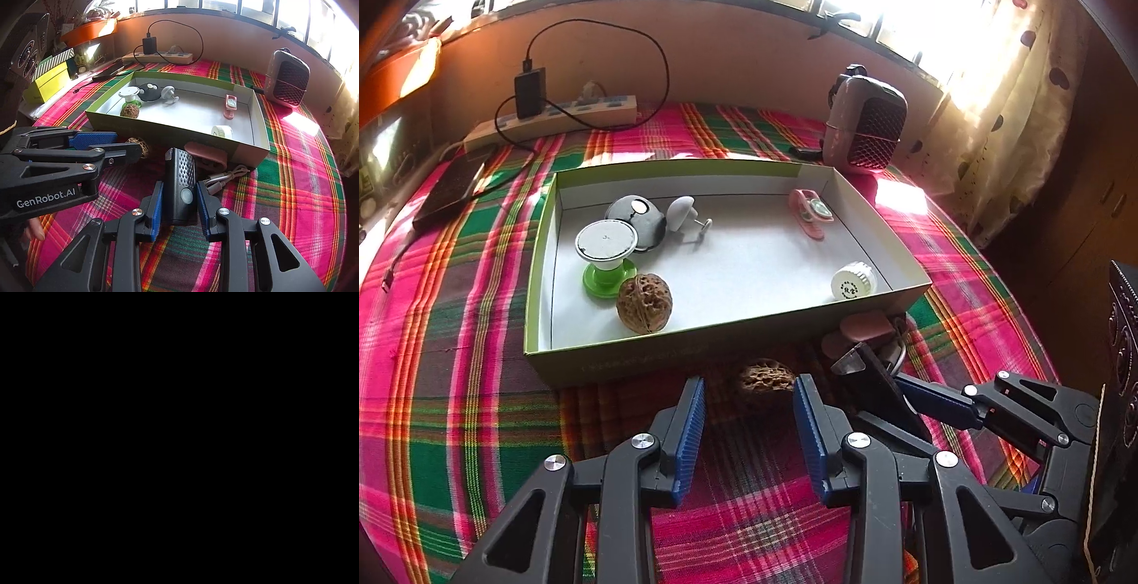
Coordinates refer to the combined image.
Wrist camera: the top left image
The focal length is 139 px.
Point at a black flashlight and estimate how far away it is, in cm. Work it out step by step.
Position in the image: (181, 180)
Edges: (163, 186), (195, 186)
Apparent span = 195 - 163 = 32 px
Real span: about 2.7 cm
Depth = focal length * real span / apparent span = 139 * 2.7 / 32 = 11.7 cm
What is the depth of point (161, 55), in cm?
38.0
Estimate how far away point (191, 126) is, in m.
0.189
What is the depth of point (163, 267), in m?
0.087
